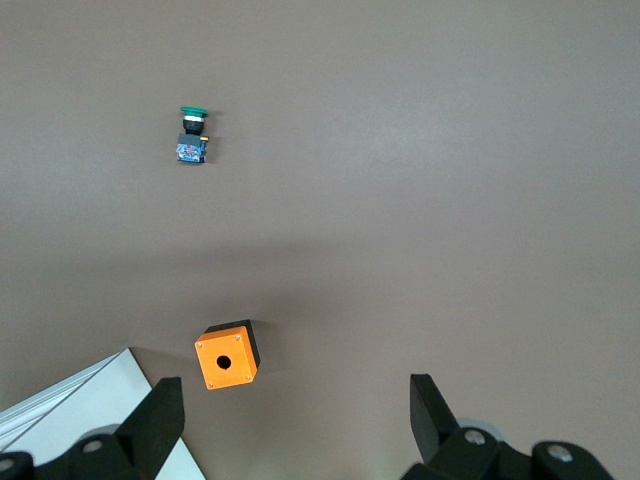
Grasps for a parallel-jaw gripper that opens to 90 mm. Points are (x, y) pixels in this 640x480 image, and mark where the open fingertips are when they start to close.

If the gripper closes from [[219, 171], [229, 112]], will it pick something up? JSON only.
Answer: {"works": false, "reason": "misses"}

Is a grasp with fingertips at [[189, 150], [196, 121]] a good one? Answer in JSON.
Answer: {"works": false, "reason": "too_narrow"}

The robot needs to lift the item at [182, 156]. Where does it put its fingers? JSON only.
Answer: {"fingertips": [[176, 126], [217, 148]]}

